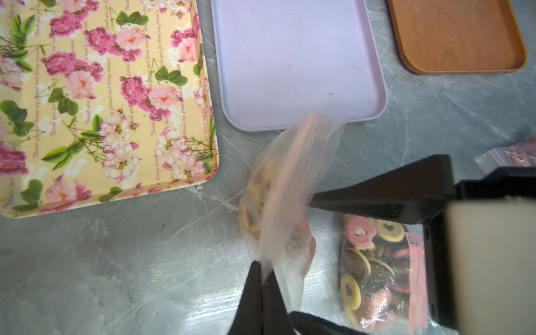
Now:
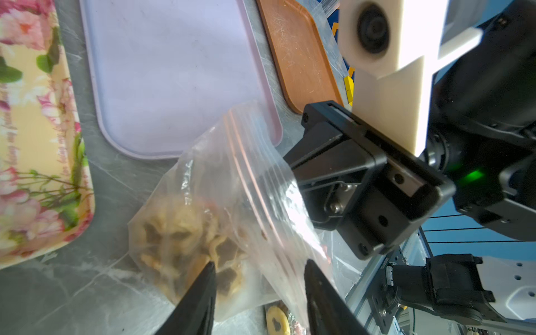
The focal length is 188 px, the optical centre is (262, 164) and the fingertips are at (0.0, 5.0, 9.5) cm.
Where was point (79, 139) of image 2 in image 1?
[212, 117]
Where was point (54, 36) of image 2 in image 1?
[200, 50]
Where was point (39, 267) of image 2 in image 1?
[195, 192]
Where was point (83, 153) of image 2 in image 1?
[213, 127]
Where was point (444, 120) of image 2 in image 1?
out of view
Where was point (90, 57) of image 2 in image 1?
[218, 59]
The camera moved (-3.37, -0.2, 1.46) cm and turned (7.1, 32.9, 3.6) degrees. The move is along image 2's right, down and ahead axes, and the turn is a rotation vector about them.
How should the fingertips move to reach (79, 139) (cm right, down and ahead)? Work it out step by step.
In image 1: (212, 117)
Lens distortion: small
With the camera's turn undone = (212, 117) rotated by (-7.1, -32.9, -3.6) degrees = (55, 136)
Parallax in x = 55 - 79 = -24 px
Pixels from centre = 55 - 262 = -207 px
Depth = (focal length · move right - pixels from centre · move ahead) / parallax = (188 · (-3.37) - (-207) · 1.46) / (-24) = (-633.56 - (-302.22)) / (-24) = -331.34 / (-24) = 13.8 cm
Right of the camera = (x - centre x) · depth / focal length = (79 - 262) · 13.8 / 188 = -13.4 cm
Down from the camera = (y - centre y) · depth / focal length = (139 - 164) · 13.8 / 188 = -1.8 cm
From the fingertips = (right, down, depth) - fingertips = (-13.4, -1.8, 13.8) - (0.0, 5.0, 9.5) = (-13.4, -6.8, 4.3) cm
Is that point where the fingertips would close? no
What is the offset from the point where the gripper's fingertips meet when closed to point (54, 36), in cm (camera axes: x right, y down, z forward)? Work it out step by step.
In image 1: (200, 50)
Lens distortion: small, but non-square pixels can throw off triangulation
Depth by eye ≈ 14.8 cm
Right of the camera ≈ -16.4 cm
Down from the camera ≈ -9.5 cm
From the fingertips = (right, down, depth) - fingertips = (-16.4, -9.5, 14.8) - (0.0, 5.0, 9.5) = (-16.4, -14.5, 5.3) cm
Is that point where the fingertips would close? no
